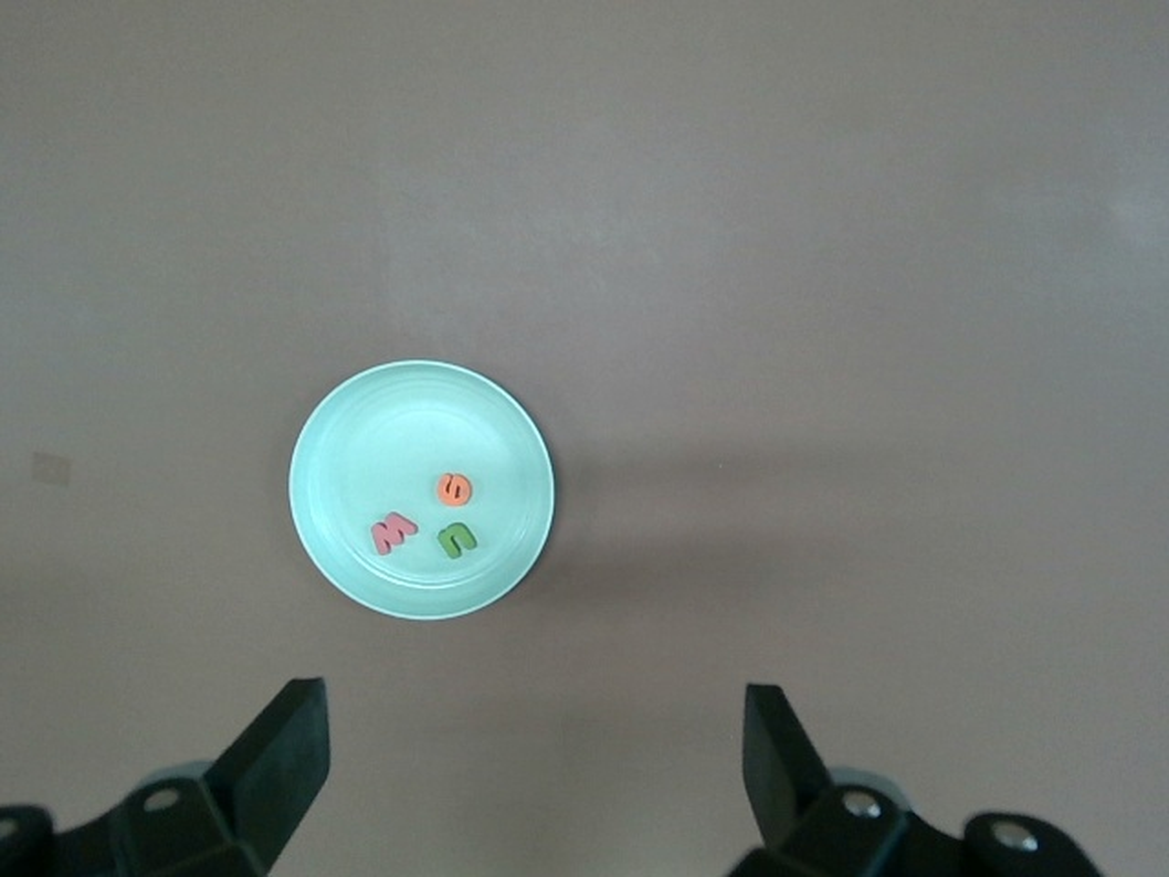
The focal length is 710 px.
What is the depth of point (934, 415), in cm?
54.2
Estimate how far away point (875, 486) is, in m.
0.550
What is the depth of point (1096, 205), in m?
0.519
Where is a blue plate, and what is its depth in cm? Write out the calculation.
Location: (421, 479)
Edges: (291, 489), (552, 489)
Apparent size = 552 - 291 = 261 px
True size ≈ 19.7 cm
Depth = focal length * true size / apparent size = 710 * 19.7 / 261 = 53.6 cm
